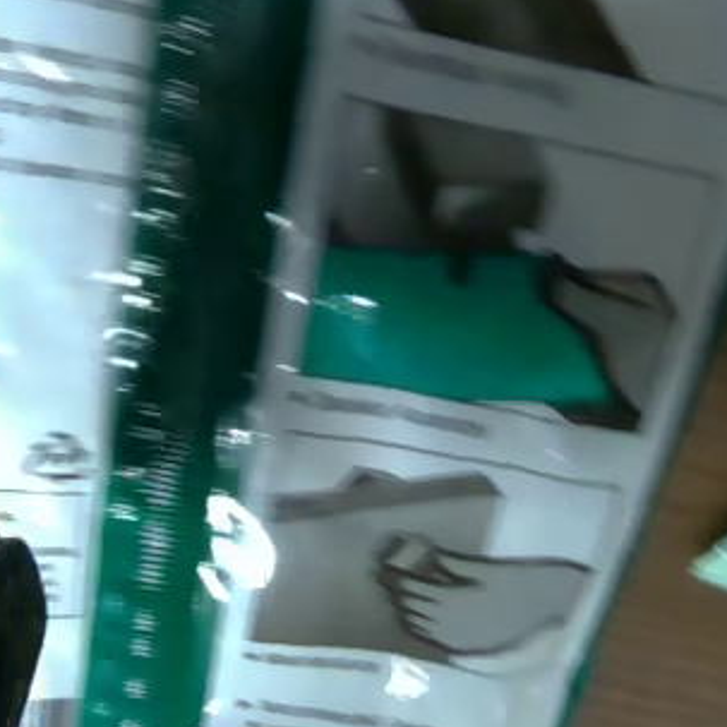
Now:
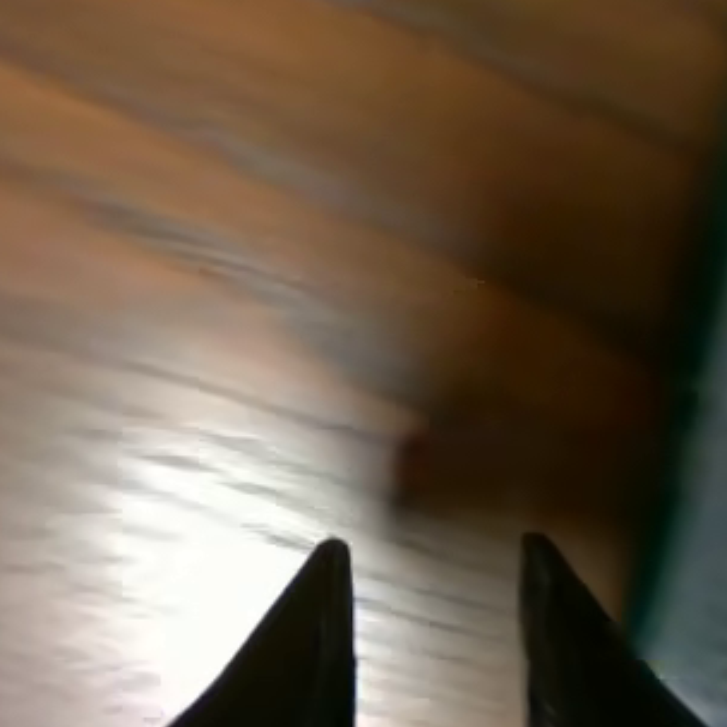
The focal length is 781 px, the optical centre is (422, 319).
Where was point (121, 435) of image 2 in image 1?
out of view
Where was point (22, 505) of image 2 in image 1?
out of view
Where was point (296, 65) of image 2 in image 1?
out of view
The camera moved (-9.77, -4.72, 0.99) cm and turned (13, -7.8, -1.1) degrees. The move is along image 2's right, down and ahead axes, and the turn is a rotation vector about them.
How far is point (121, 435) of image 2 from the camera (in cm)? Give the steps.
Match in image 1: out of view, so can't triangulate
Depth by eye ≈ 11.0 cm
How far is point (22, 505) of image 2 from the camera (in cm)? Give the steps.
Match in image 1: out of view, so can't triangulate
Depth by eye ≈ 11.3 cm
